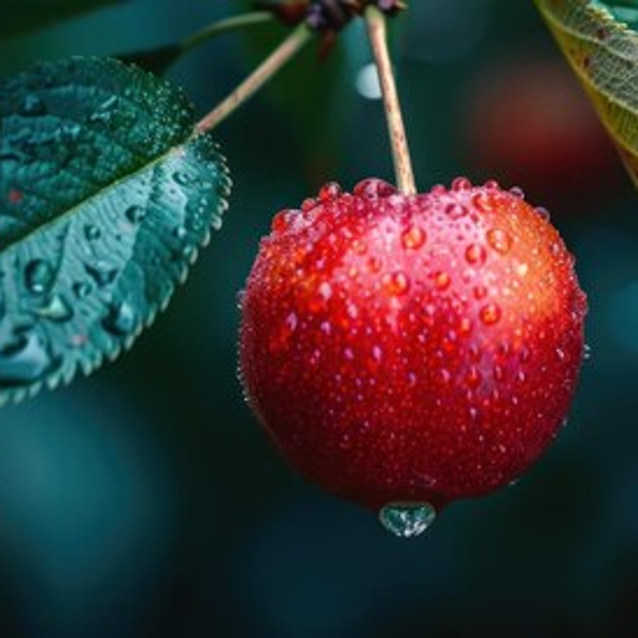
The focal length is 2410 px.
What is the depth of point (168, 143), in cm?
16.2
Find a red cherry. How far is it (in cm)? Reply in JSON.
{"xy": [413, 343], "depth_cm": 16.4}
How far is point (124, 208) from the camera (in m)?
0.157
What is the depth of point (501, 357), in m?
0.166
